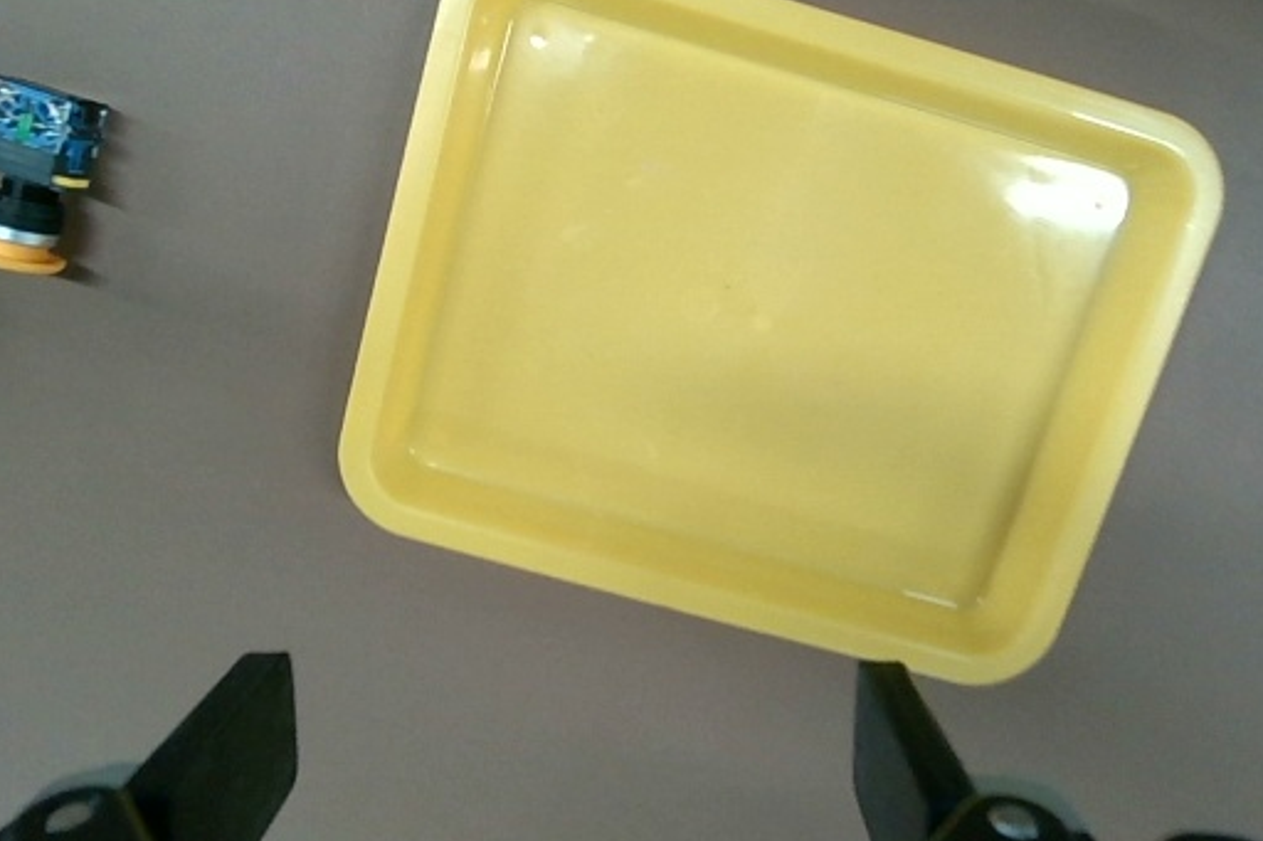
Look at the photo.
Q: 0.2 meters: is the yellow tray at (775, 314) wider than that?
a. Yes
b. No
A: a.
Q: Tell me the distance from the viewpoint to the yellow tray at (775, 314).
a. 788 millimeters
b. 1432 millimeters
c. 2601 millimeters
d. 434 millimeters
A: d.
